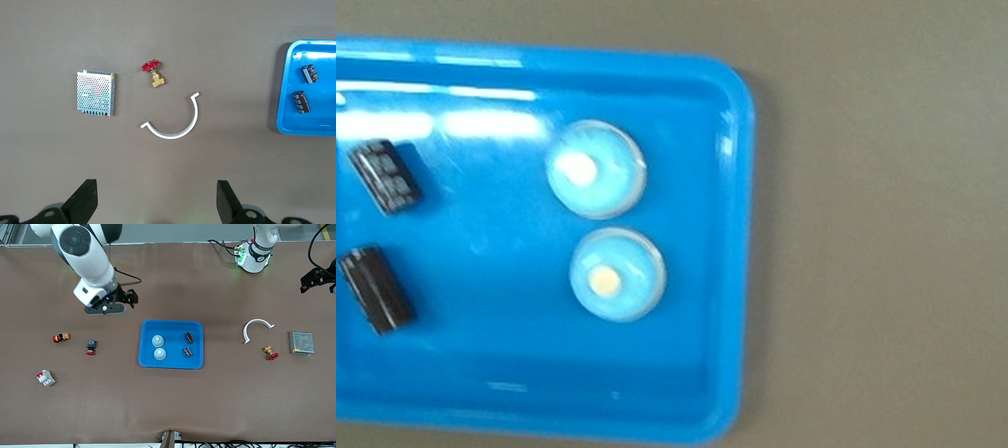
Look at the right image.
Q1. Measure longest side of the capacitors at (384, 173). Answer in a sentence.
A1. I'd put the capacitors at (384, 173) at 1.9in.

Q2. I'm about to grab the capacitors at (384, 173). How wide is it? Answer in a sentence.
A2. I'd put it at 1.2in.

Q3. What is the distance between the camera and the capacitors at (384, 173)? Tell me briefly.
A3. 18.5in, roughly.

Q4. Tell me the distance between the camera and the bells at (593, 166). Answer in a sentence.
A4. I'd estimate 17.7in.

